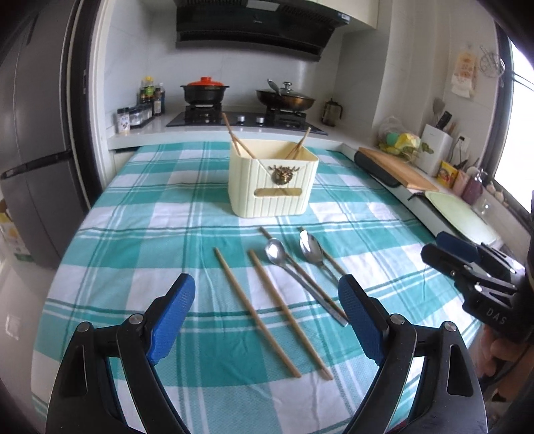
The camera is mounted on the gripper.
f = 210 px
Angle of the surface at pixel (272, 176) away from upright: 2°
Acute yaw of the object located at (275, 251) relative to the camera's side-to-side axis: 47°
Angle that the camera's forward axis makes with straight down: 54°
